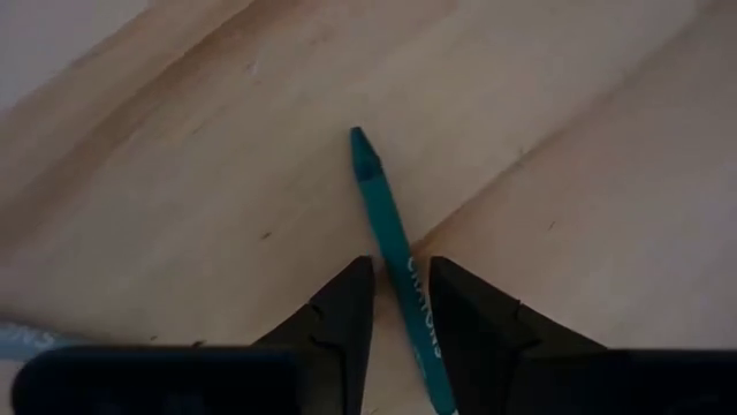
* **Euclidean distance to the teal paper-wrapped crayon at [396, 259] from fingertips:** 0.7 centimetres
